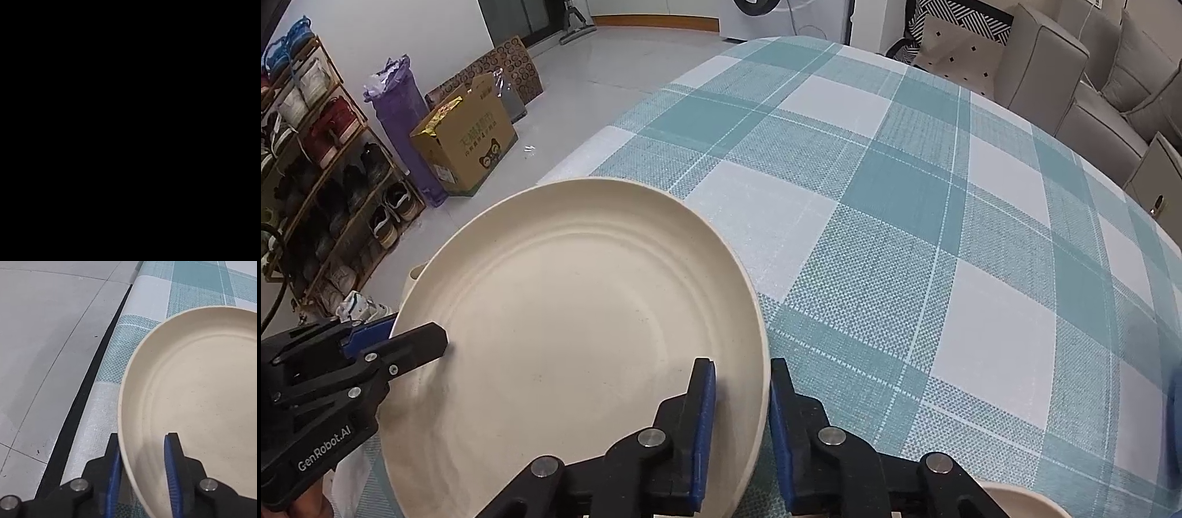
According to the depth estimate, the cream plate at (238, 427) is 142 mm from the camera.
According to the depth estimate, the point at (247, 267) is 281 mm from the camera.
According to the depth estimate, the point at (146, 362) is 148 mm from the camera.
